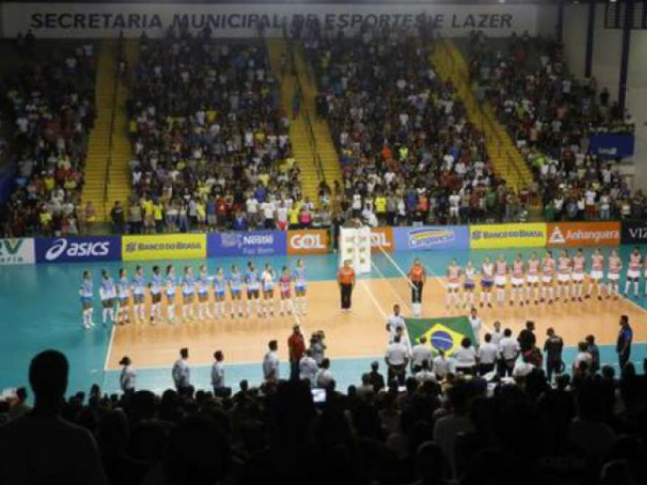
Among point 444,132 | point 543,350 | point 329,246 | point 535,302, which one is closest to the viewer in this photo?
point 543,350

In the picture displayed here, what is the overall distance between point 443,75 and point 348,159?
29.3ft

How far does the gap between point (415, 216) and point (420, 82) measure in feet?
30.8

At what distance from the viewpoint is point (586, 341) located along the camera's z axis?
1661 centimetres

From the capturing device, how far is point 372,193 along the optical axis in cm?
3346

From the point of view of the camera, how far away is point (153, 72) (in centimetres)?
3868

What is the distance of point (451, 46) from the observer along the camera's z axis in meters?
43.8

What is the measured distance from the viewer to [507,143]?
38622mm

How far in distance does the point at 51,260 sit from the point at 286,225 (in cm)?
765

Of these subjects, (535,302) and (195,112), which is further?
(195,112)

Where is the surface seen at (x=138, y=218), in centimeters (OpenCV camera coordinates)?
(-620, -79, 3159)

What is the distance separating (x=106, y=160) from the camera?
3584cm

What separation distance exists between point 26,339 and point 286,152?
52.5 feet

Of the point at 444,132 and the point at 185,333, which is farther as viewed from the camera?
the point at 444,132

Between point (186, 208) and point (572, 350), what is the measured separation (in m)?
15.7

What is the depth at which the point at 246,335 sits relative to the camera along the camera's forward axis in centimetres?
2222

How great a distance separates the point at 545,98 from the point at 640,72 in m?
4.08

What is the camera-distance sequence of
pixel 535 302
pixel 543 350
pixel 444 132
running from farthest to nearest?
pixel 444 132 > pixel 535 302 > pixel 543 350

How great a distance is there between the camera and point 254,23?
1691 inches

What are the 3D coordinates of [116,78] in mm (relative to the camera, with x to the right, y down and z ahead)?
(-8735, -6908, 39764)

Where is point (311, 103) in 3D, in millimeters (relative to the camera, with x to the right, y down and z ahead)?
(-501, -5889, 39786)

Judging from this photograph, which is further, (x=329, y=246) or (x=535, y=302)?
(x=329, y=246)

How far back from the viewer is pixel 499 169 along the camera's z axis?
37141 millimetres
